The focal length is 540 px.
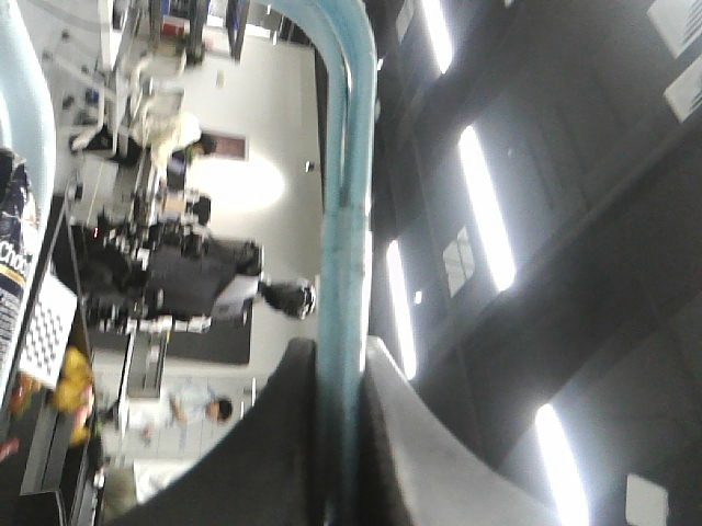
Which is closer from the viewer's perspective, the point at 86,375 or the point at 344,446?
the point at 344,446

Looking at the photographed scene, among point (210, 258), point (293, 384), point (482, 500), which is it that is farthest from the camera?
point (210, 258)

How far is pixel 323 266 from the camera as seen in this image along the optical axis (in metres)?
0.101

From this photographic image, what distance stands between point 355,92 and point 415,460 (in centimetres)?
6.4

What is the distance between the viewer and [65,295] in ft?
3.982

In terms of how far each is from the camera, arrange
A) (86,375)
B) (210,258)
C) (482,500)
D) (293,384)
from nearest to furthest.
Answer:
(482,500) → (293,384) → (86,375) → (210,258)

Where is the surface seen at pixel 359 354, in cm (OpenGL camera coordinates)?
(0.4, -2.1, -10.0)

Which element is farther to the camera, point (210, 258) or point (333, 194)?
point (210, 258)

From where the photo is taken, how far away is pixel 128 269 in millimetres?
2302

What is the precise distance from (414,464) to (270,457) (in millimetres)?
19

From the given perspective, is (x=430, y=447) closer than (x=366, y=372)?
Yes

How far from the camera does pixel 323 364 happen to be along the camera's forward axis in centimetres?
9.9

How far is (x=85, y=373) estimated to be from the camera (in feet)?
5.417

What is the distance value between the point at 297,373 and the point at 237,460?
0.092 ft

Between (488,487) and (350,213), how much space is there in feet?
0.170

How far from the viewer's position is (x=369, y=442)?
0.297 ft

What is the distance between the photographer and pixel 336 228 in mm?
102

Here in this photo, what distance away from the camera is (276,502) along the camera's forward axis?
0.063 meters

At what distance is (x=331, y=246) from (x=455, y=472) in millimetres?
46

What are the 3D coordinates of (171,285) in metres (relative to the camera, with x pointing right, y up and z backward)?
(-0.712, -0.185, -2.323)

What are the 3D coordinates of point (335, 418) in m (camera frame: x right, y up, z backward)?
(0.000, -0.031, -0.096)

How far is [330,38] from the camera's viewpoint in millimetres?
98
